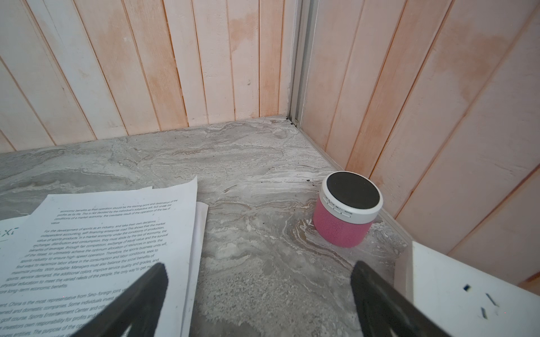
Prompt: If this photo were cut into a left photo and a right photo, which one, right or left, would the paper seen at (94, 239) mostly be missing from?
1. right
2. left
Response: 1

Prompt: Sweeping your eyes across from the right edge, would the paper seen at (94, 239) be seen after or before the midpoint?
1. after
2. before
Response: 1

